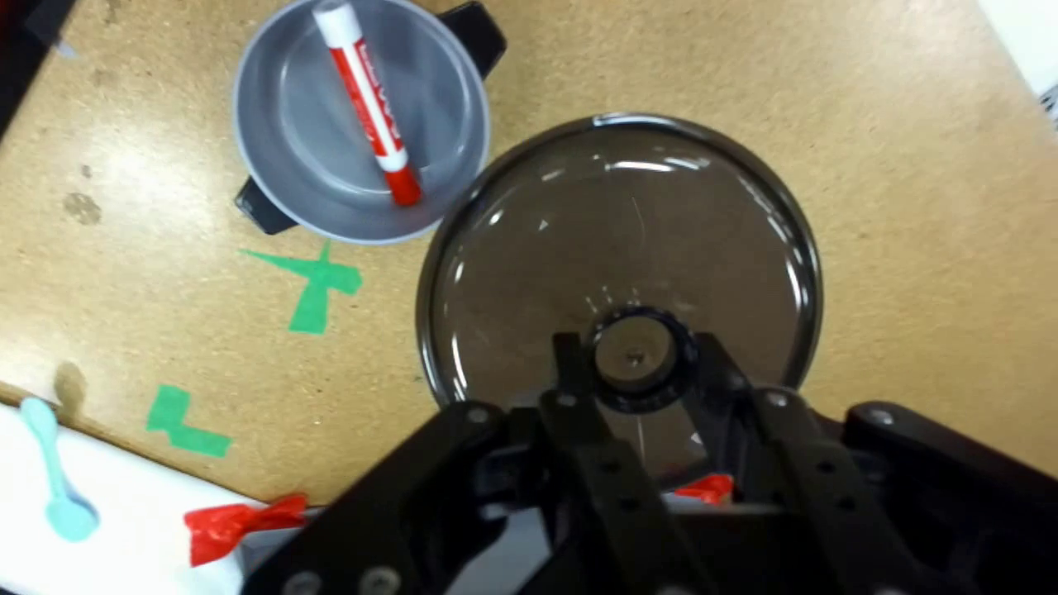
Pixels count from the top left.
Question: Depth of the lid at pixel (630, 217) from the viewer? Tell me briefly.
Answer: Relative to the camera, the lid at pixel (630, 217) sits at a depth of 18.6cm.

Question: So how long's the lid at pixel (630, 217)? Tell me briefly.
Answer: The actual length of the lid at pixel (630, 217) is close to 12.3cm.

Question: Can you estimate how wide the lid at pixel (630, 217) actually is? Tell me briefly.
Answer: A grasp on the lid at pixel (630, 217) requires a jaw opening of about 8.4cm.

